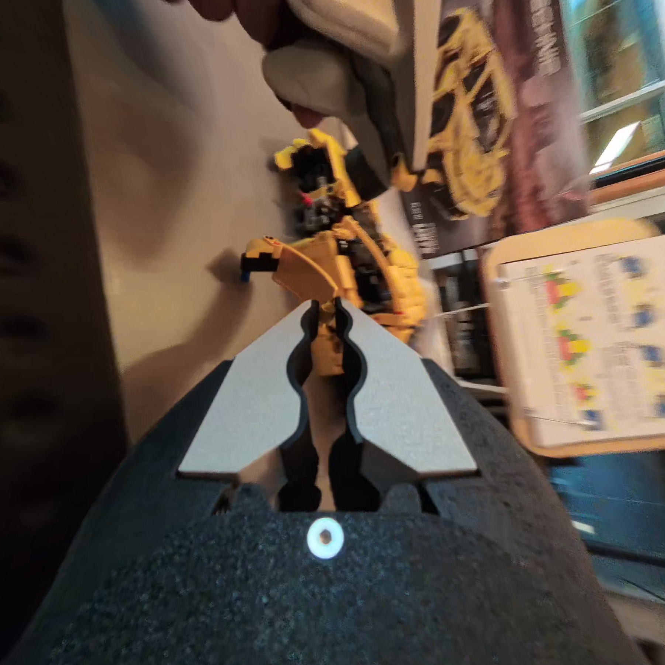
Looking at this photo, is the surface at (x=287, y=509) farther from the camera than the surface at (x=169, y=475)? Return a boolean.
true

Estimate the distance from the camera to the surface at (x=402, y=72).
118mm

Find the depth of the surface at (x=467, y=247).
516mm

What's the depth of the surface at (x=591, y=140) in this frame?
3403mm

Range to the surface at (x=35, y=449)?
79mm

does the camera sit more than 900mm from the surface at (x=655, y=399)
Return a boolean.
false

Next, the distance between the surface at (x=402, y=72) and the surface at (x=287, y=509).
226mm

